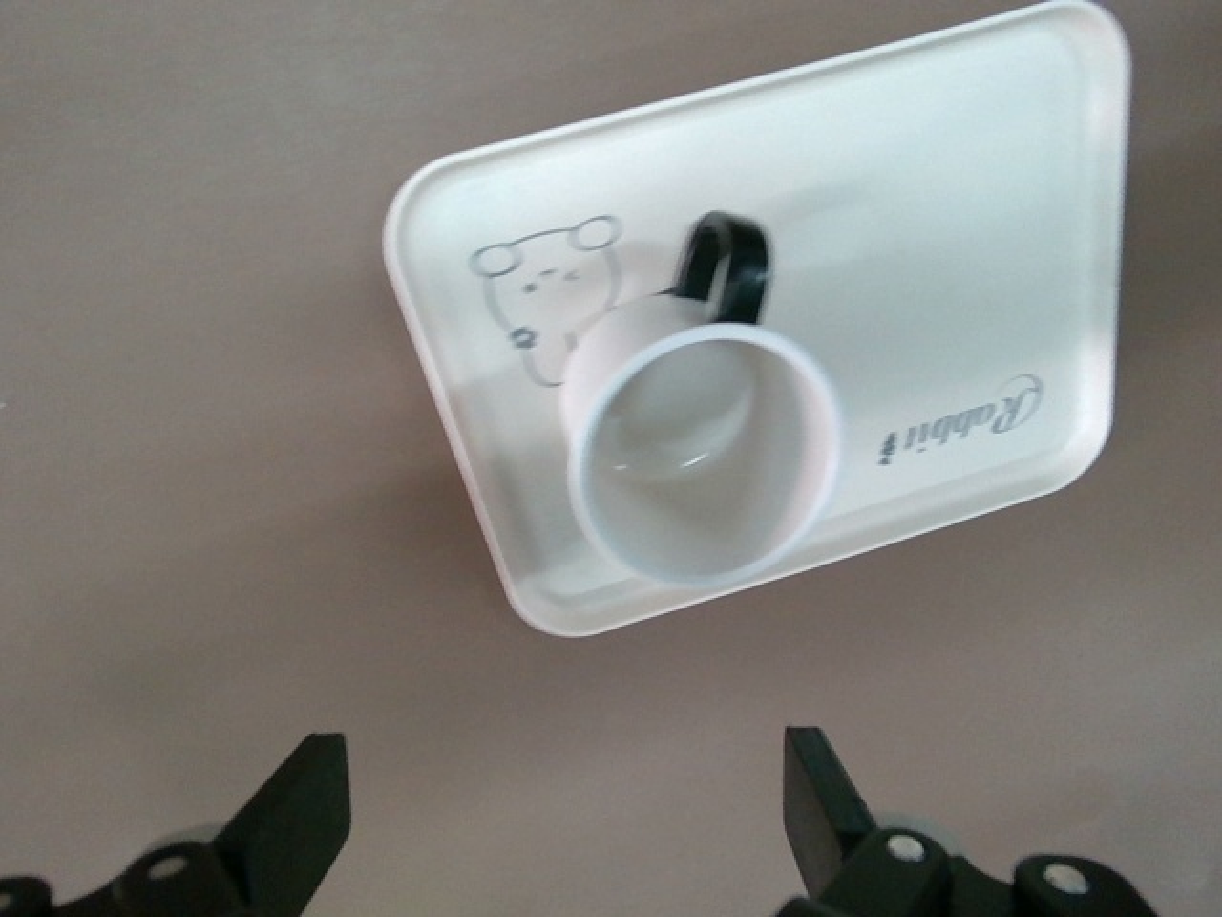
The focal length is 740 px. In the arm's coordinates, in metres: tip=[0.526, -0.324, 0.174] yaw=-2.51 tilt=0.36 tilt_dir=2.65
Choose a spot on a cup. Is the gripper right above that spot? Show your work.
Cup: pixel (703, 449)
Going straight down, the gripper lands at: (525, 450)
Gap right in the image: about 0.080 m
Gap up in the image: about -0.007 m
Image right, in the arm's axes = (cos(yaw), sin(yaw)) = (cos(-2.51), sin(-2.51)) = (-0.807, -0.590)
Image up, in the arm's axes = (-sin(yaw), cos(yaw)) = (0.590, -0.807)
Move = gap right * image right + gap up * image up = 0.080 * (-0.807, -0.590) + (-0.007) * (0.590, -0.807) = (-0.069, -0.042) m
New position = tip + move = (0.526, -0.324) + (-0.069, -0.042) = (0.457, -0.366) m
Distance to move = sqrt((-0.069)^2 + (-0.042)^2) = 0.081 m
Lined up (within 0.02 m)? 0.081 >= 0.02, so no
